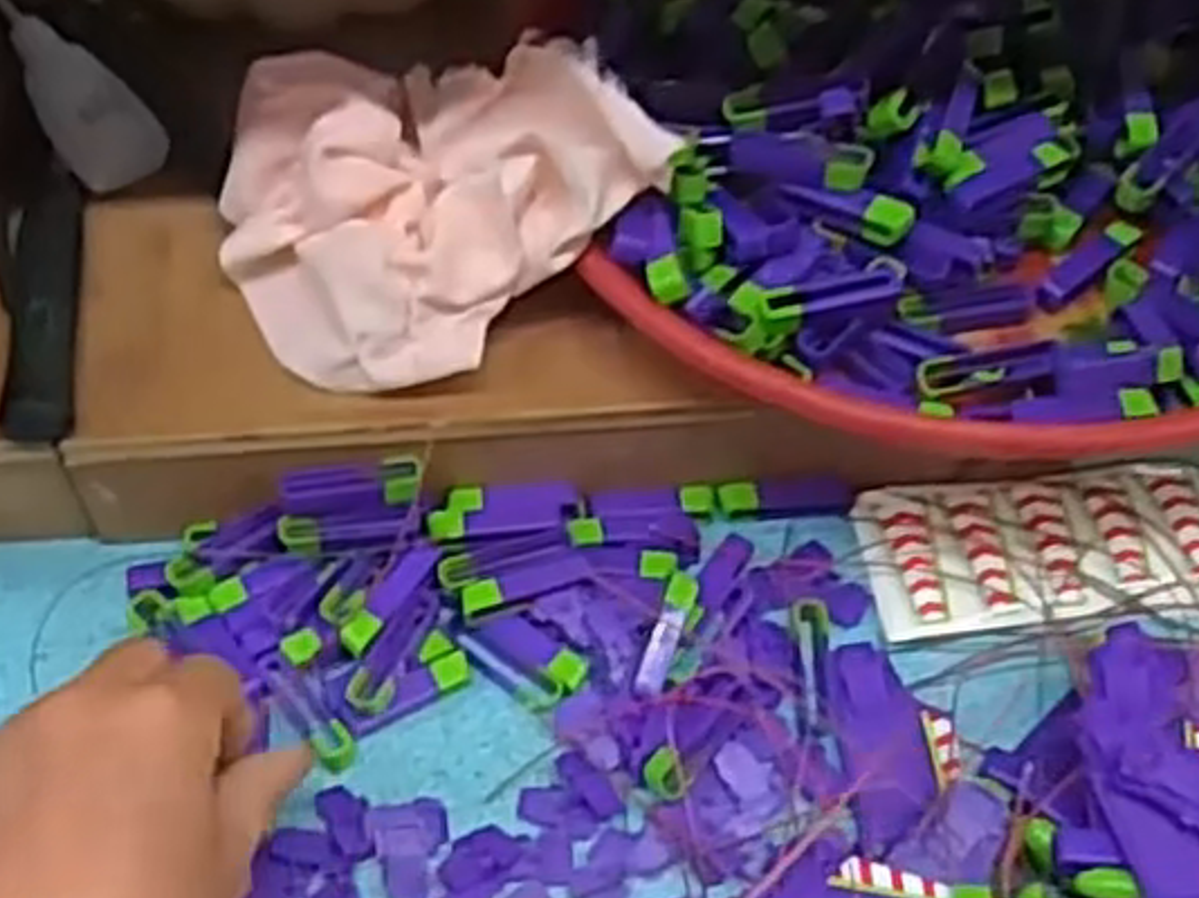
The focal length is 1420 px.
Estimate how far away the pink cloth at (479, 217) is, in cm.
46.1
